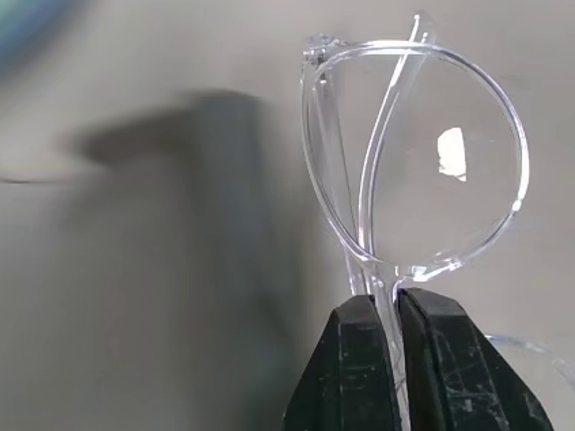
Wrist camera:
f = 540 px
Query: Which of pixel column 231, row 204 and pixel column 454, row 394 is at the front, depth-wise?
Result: pixel column 454, row 394
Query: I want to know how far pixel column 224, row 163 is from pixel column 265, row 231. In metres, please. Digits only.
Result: 0.027
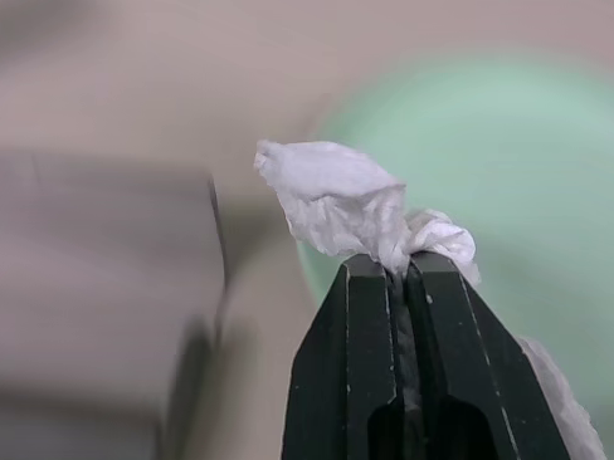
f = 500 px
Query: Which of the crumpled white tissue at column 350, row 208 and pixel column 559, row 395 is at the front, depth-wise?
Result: pixel column 559, row 395
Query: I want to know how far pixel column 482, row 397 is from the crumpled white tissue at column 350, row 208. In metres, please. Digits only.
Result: 0.047
